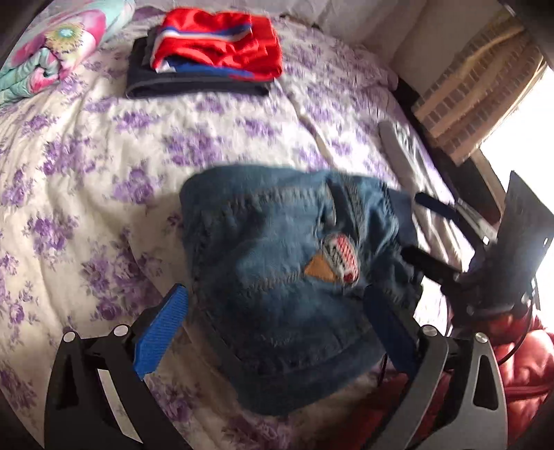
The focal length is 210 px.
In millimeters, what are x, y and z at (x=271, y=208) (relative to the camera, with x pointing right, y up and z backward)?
(-2, 11, -123)

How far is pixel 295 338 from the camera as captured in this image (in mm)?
100

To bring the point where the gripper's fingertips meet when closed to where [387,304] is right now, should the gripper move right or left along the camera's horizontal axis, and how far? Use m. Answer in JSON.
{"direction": "right", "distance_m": 0.049}

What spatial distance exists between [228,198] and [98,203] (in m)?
0.121

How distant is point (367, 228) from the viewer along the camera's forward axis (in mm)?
161

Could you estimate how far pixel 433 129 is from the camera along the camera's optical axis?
1.846 feet

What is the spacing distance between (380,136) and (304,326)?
50.3 cm

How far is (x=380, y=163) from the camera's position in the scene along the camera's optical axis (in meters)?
0.363

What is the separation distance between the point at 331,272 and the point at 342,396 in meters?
0.118

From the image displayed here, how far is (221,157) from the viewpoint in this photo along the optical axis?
0.205 m

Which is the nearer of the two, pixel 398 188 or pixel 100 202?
pixel 100 202

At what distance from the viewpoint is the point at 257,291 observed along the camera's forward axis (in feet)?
0.341

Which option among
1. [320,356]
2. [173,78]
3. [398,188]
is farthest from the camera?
[398,188]

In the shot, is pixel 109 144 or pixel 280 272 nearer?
pixel 280 272

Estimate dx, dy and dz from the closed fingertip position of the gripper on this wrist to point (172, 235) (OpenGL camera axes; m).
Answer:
(-0.079, 0.028, -0.021)

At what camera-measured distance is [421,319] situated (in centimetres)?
21.8

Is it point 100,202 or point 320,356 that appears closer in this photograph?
point 320,356

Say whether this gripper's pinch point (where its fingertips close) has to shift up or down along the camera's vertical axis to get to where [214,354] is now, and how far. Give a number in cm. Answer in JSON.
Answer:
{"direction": "down", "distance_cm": 5.2}

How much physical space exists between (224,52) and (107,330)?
34.2 cm

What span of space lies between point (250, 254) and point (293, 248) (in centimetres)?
2.7

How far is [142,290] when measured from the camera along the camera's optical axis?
4.86 inches

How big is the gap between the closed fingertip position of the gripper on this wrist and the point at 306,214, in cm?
4.8

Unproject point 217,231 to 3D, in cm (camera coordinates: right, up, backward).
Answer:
(-3.2, -0.2, -11.6)

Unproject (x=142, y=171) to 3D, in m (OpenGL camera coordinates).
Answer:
(-0.121, 0.051, -0.163)

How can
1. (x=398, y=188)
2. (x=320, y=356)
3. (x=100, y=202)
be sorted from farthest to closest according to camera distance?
(x=398, y=188), (x=100, y=202), (x=320, y=356)

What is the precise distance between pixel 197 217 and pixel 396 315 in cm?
11.5

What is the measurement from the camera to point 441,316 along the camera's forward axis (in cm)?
24.1
